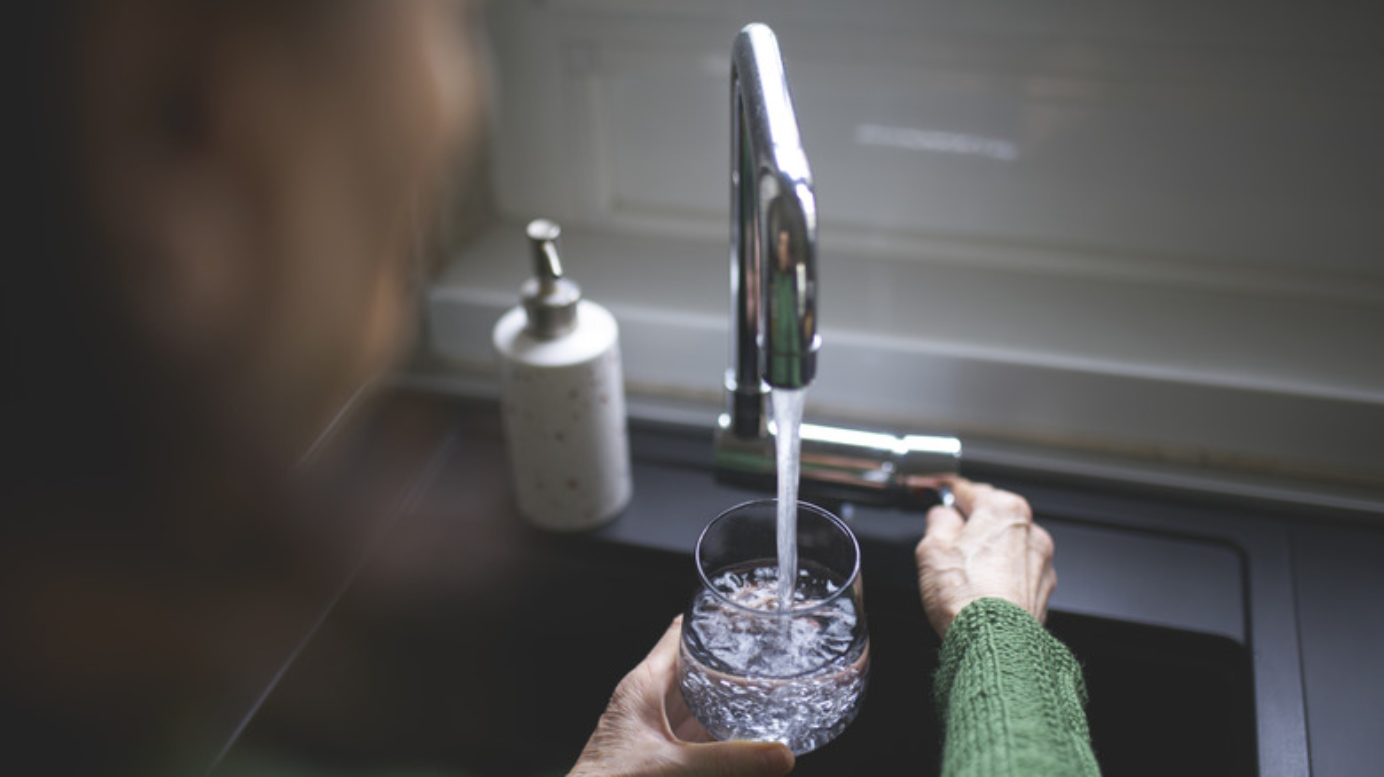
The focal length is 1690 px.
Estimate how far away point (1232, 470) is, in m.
0.958
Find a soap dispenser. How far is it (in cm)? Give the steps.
Position in the image: (561, 400)
Opposite edges: (540, 219), (579, 527)
Apparent size = sqrt((579 - 540)^2 + (527 - 219)^2) = 310 px
Actual size ≈ 16.2 cm
Depth = focal length * actual size / apparent size = 1690 * 16.2 / 310 = 88.3 cm
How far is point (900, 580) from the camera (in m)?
0.890
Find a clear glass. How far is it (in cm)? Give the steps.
Position in the image: (772, 639)
Opposite edges: (774, 740), (776, 501)
Apparent size = sqrt((776 - 774)^2 + (740 - 501)^2) = 239 px
Actual size ≈ 10.7 cm
Depth = focal length * actual size / apparent size = 1690 * 10.7 / 239 = 75.7 cm
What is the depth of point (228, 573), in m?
0.827
